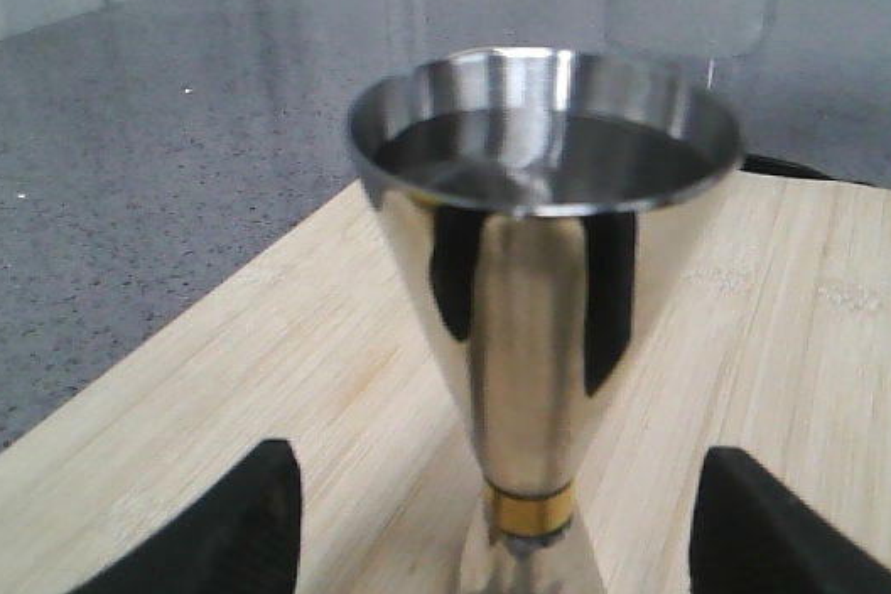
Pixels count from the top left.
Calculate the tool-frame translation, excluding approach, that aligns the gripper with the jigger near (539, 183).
You'd move 0.2 in to the right and 1.6 in up.
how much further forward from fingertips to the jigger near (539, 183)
0.6 in along the approach axis.
